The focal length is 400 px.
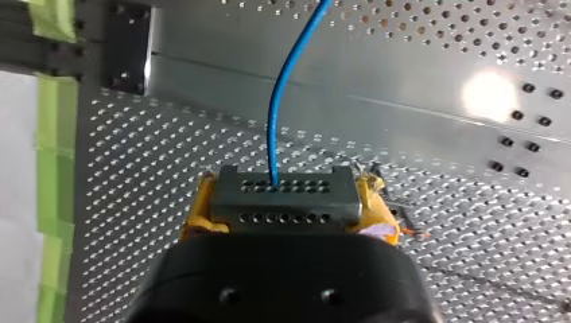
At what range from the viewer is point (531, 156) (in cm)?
45.6

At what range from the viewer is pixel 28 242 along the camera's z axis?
564 mm

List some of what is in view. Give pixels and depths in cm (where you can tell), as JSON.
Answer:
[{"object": "grey connector", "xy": [283, 189], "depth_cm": 12.3}, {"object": "blue cable", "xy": [275, 101]}]

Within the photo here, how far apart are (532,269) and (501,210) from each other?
92 millimetres

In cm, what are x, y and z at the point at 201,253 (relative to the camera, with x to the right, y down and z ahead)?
(-1.7, 1.8, 8.2)

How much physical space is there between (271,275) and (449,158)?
435mm

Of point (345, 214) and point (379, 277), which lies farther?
point (345, 214)

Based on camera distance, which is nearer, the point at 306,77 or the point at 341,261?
the point at 341,261

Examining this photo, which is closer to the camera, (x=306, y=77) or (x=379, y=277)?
(x=379, y=277)

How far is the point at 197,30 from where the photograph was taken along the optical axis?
0.451m

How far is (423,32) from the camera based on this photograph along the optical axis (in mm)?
428

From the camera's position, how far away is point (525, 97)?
43.7 centimetres

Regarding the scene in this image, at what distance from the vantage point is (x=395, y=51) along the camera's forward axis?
0.436m

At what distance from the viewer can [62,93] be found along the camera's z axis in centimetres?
48.9

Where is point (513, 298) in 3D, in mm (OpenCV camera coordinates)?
(291, 168, 512)

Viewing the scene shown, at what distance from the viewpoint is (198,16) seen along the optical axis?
17.58 inches

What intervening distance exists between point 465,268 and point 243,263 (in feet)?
1.636

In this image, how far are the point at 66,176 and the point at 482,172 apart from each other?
1.685 ft
